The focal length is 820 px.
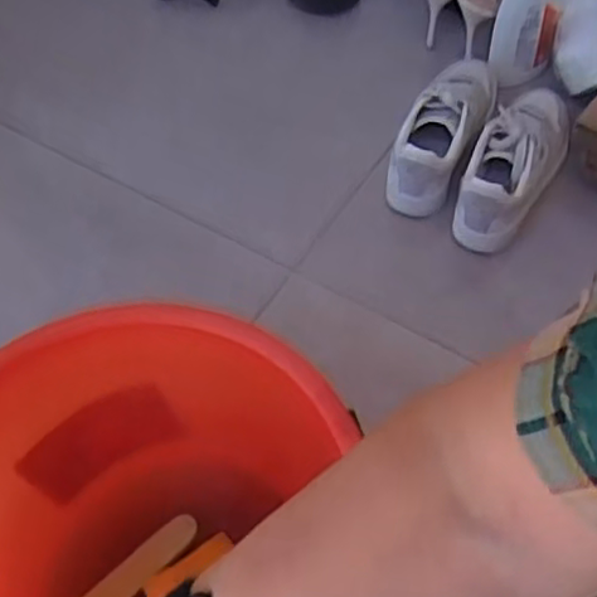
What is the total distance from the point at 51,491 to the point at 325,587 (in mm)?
489

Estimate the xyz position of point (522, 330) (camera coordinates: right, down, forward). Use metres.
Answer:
(0.257, 0.038, 0.940)

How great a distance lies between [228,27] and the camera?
1213mm

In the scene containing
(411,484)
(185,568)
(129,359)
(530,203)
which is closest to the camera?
(411,484)

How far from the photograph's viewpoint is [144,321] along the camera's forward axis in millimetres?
600

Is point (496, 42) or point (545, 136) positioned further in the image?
point (496, 42)

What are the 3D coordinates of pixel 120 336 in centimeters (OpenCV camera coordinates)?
(-13.0, 2.9, 60.7)

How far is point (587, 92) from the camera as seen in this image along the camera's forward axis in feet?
3.435

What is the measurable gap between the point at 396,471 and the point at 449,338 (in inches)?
26.79

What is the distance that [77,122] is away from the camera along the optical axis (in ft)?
3.847

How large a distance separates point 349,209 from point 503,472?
795 mm

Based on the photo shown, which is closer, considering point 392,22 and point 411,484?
point 411,484

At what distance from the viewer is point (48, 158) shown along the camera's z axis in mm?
1098

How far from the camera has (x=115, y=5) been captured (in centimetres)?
121.2

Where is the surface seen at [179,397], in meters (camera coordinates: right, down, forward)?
(-0.100, 0.084, 0.689)

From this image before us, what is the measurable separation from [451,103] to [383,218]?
151 millimetres

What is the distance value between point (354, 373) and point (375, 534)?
73.5 cm

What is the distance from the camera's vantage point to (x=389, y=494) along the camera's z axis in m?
0.263

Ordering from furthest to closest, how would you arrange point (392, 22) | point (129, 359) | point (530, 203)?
point (392, 22) → point (530, 203) → point (129, 359)

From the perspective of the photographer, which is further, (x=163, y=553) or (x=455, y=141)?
(x=455, y=141)

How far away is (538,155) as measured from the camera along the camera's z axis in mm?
932

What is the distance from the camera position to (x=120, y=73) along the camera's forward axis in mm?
1175

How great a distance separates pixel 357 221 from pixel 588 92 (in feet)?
1.081
